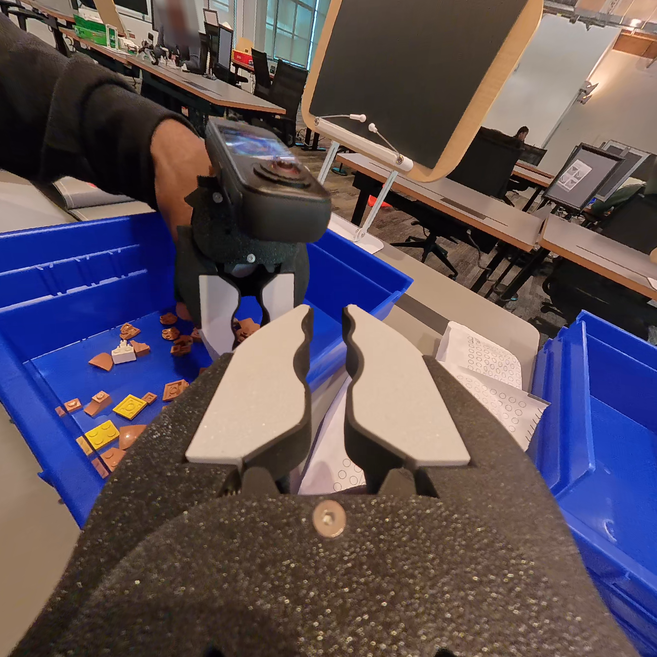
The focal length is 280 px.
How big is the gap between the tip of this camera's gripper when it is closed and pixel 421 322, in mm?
307

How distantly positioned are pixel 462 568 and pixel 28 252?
0.977 feet

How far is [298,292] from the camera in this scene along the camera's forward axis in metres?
0.228

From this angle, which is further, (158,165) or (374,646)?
(158,165)

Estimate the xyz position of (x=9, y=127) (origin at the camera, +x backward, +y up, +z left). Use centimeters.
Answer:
(-19.0, 13.8, 22.0)

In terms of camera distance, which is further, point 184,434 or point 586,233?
point 586,233

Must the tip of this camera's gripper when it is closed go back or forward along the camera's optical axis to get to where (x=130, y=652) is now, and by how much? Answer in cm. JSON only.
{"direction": "back", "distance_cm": 10.8}

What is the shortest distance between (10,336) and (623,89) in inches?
317.29

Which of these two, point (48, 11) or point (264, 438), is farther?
point (48, 11)

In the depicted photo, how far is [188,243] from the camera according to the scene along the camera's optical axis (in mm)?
180

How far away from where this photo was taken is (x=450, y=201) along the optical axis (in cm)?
154.5

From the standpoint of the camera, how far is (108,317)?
262 mm

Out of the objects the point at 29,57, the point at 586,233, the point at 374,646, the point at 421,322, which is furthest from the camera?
the point at 586,233

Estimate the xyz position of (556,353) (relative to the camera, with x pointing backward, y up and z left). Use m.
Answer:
(-0.369, -0.033, -0.305)

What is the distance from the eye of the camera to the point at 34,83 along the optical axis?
18.5 cm

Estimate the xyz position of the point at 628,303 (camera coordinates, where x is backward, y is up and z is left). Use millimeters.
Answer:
(-1270, 118, -1382)

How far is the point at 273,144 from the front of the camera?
0.146 meters

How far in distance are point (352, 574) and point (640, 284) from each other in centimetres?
172.1

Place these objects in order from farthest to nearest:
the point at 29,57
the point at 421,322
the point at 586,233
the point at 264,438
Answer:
the point at 586,233 > the point at 421,322 > the point at 29,57 > the point at 264,438

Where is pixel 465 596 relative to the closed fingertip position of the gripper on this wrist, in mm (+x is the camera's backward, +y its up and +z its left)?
(103, -50, -21)

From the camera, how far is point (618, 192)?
81.95 inches

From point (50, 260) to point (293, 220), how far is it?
21.5 cm

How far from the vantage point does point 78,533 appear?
0.167 metres

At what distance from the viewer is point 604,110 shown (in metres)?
4.911

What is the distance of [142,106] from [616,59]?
8009 mm

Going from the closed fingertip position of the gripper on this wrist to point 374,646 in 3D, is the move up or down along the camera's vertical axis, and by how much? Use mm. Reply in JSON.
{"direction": "down", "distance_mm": 52}

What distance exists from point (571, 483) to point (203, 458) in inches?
10.62
